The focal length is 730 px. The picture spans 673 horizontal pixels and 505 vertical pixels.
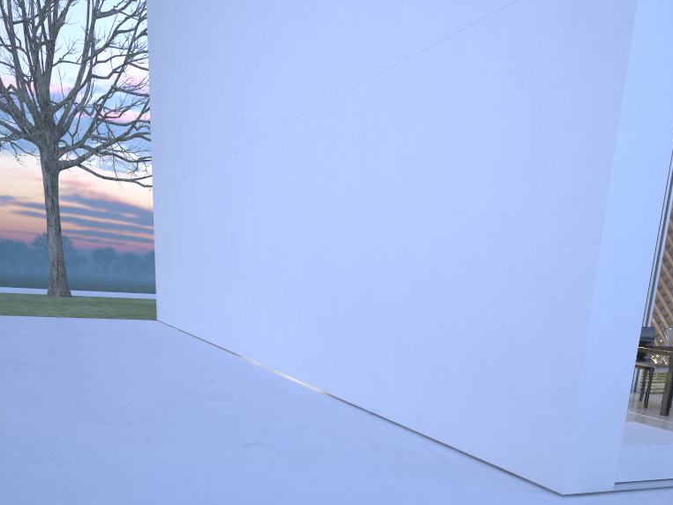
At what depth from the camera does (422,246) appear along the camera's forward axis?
2984mm

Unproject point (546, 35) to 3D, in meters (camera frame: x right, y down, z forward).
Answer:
(0.60, -0.57, 2.41)

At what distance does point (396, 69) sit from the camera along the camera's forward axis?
3321mm

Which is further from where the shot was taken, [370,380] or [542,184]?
[370,380]

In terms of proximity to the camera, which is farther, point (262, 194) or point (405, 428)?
point (262, 194)

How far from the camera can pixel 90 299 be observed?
13809mm

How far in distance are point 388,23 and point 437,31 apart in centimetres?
44

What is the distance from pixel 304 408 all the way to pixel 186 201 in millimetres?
4248

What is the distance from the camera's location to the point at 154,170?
29.6ft

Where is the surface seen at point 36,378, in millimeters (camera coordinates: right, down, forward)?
(-1578, 635, 3899)

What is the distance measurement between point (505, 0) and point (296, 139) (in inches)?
77.4

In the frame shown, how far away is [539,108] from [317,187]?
1844mm

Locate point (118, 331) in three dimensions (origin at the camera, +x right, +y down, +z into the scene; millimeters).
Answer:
(-2072, 729, 7195)

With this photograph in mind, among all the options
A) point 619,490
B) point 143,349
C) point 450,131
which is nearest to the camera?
point 619,490

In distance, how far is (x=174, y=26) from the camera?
25.4 feet

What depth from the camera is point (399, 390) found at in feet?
10.0

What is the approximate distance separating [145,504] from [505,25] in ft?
5.96

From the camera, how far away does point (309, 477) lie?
213 cm

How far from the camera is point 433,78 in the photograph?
3.02 meters

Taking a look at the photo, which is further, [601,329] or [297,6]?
[297,6]

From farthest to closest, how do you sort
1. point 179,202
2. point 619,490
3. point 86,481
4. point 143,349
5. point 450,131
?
point 179,202 > point 143,349 > point 450,131 > point 619,490 > point 86,481

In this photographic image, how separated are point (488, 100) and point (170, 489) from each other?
160 cm

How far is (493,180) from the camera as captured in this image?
257 cm
